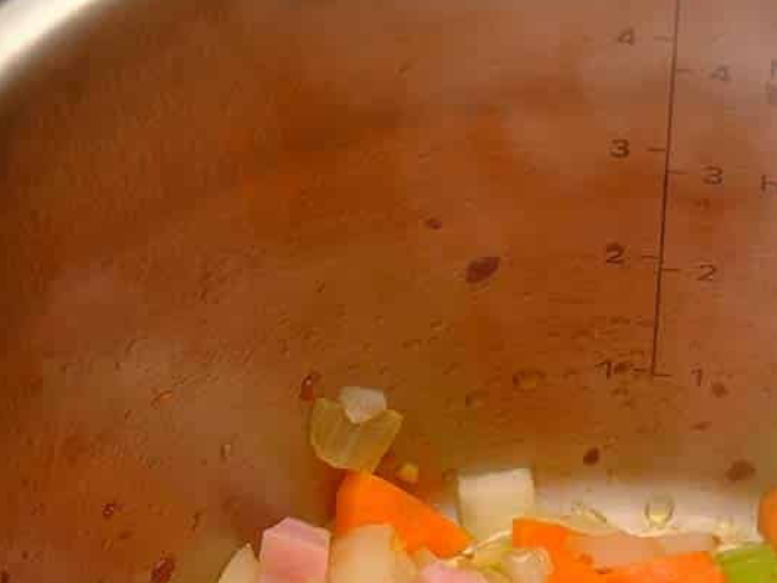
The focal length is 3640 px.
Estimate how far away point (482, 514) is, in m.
0.57
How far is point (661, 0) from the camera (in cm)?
50.8
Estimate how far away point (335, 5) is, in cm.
49.9
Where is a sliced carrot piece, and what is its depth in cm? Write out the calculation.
Position in the image: (395, 514)
Edge pixels: (337, 489), (467, 545)
Apparent span = √((467 − 337)² + (545 − 489)²) = 142 px
Physical span ≈ 2.2 cm
Depth = focal length × physical span / apparent span = 3640 × 2.2 / 142 = 56.4 cm
